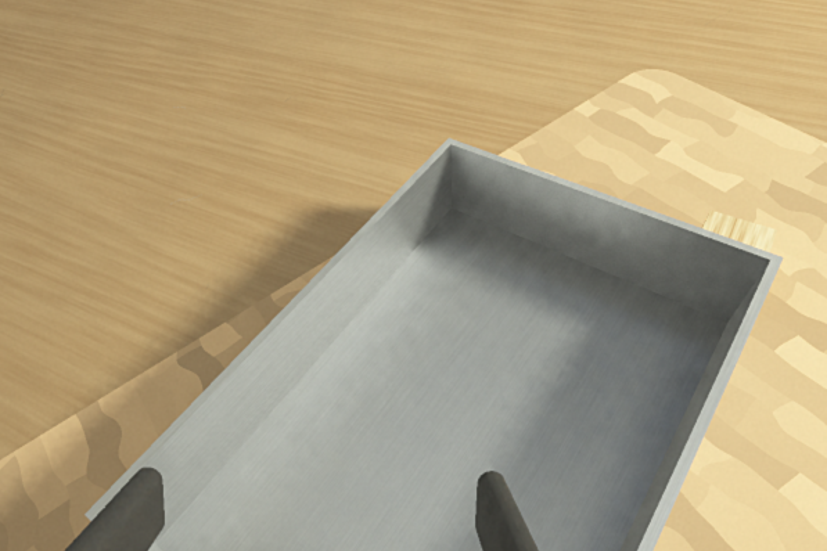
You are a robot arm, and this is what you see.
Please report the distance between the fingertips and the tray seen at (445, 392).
approx 0.064 metres
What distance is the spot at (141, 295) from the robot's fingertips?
I'd put it at 0.129 metres.
